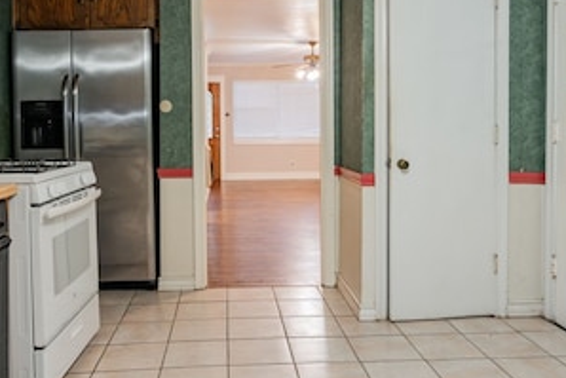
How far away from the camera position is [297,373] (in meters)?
2.54

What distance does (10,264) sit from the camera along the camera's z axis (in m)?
2.07

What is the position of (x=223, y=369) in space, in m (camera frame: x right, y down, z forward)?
(-0.27, 0.79, 2.56)

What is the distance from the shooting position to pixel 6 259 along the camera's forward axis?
2002mm

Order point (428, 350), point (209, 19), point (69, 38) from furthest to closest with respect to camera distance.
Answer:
point (209, 19) → point (69, 38) → point (428, 350)

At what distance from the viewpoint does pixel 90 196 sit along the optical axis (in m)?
2.64

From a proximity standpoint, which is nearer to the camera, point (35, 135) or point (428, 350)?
point (428, 350)

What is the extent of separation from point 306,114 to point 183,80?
23.2 feet

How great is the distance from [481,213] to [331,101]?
3.81 ft

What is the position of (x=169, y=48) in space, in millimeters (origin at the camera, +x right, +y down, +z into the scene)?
(-755, -940, 3583)

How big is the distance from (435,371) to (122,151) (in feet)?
7.29

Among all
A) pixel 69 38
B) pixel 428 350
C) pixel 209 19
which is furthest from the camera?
pixel 209 19

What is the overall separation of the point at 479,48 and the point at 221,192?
6.11 metres

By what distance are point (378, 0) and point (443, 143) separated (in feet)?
2.83

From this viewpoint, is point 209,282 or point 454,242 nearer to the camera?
point 454,242

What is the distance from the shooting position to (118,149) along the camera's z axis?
353 cm

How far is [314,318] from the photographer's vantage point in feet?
10.6

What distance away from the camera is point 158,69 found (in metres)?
3.63

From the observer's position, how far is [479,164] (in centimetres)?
316

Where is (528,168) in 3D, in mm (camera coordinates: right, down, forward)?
(1367, -131, 3194)

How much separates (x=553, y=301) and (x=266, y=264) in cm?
199

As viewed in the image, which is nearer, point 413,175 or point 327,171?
point 413,175

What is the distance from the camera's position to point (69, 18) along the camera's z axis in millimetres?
3524
